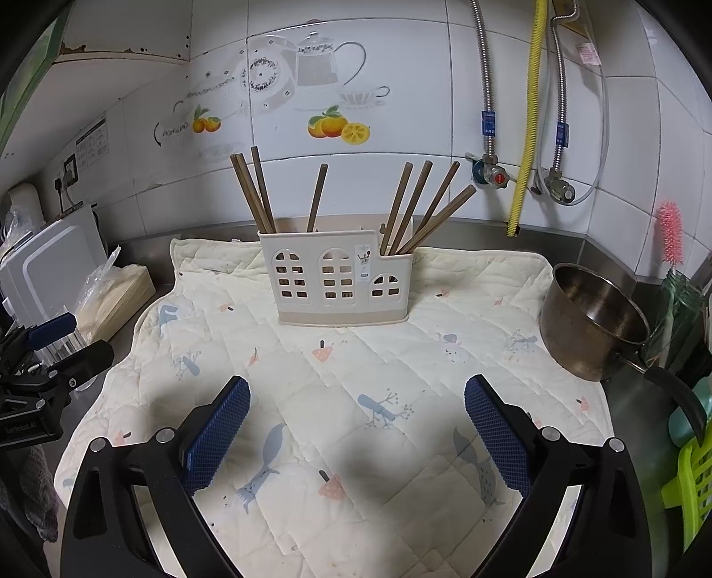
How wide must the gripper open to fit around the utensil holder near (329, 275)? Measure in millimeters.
around 187 millimeters
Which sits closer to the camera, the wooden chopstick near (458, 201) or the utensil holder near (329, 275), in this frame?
the wooden chopstick
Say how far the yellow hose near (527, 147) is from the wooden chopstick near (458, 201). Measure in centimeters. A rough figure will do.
around 24 centimeters
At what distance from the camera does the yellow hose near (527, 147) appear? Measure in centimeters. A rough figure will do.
around 33 centimeters
